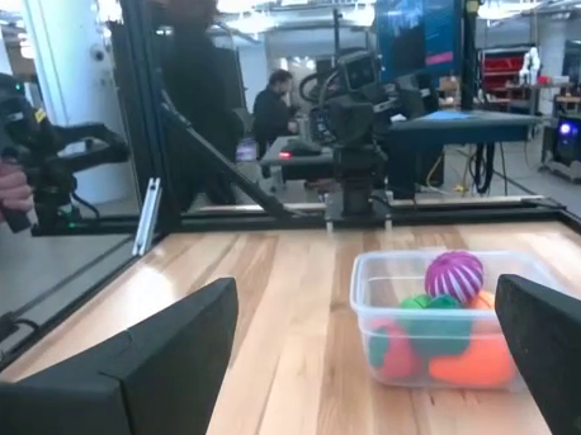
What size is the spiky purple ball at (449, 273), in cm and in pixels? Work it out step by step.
Real span ≈ 5.0 cm
Endpoints: (427, 267), (482, 283)
Span in pixels = √((482 - 427)² + (283 - 267)²) = 57 px
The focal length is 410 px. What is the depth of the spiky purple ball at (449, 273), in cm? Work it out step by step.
Distance = focal length × real span / span in pixels = 410 × 5.0 / 57 = 36.0 cm
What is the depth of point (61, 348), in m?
0.439
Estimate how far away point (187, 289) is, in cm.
55.7
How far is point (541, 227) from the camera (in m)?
0.714
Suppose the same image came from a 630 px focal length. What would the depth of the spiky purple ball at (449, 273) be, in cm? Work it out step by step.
Distance = focal length × real span / span in pixels = 630 × 5.0 / 57 = 55.3 cm
